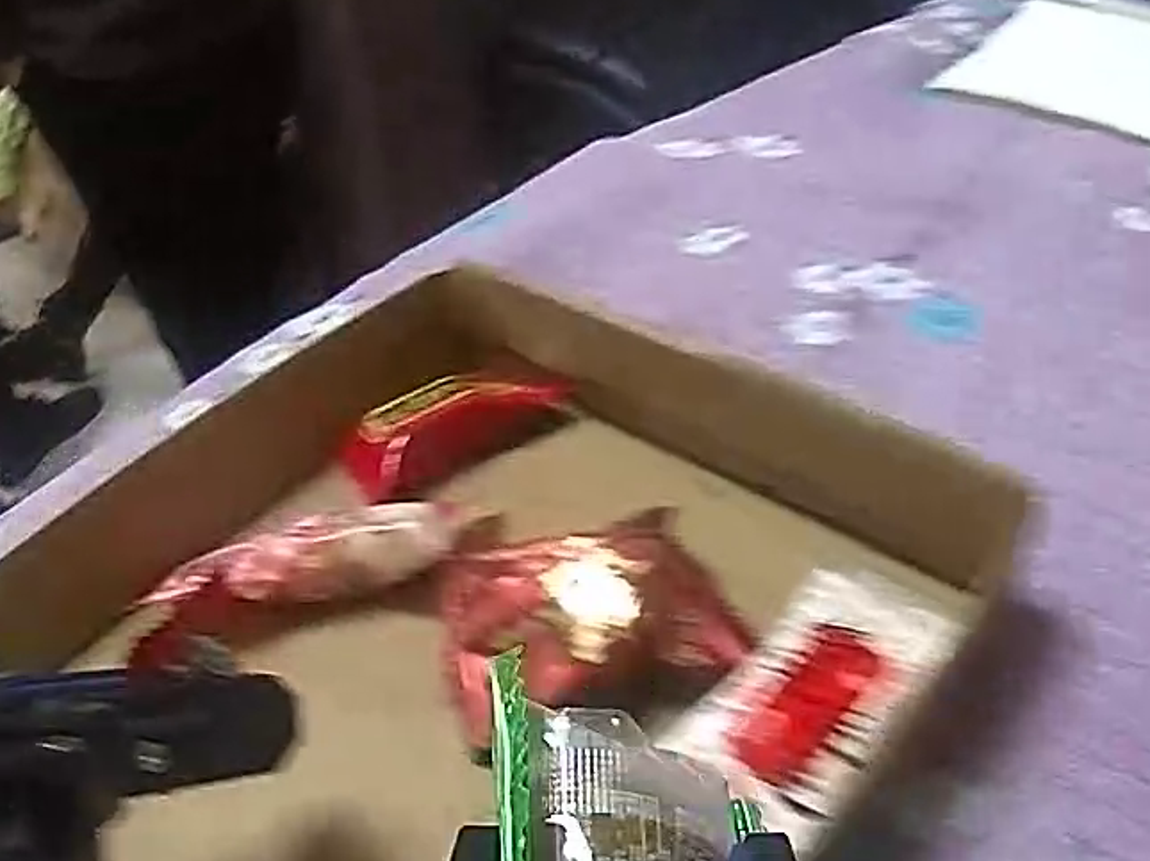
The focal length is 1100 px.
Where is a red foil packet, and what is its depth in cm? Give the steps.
Pixel: (471, 416)
Opposite edges: (351, 478), (530, 378)
Size in the image = √((530 − 351)² + (478 − 378)²) = 205 px
Real size ≈ 6.1 cm
Distance = focal length × real size ÷ size in the image = 1100 × 6.1 ÷ 205 = 32.7 cm
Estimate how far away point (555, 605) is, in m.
0.244
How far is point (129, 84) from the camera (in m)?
1.103
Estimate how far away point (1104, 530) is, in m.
0.271
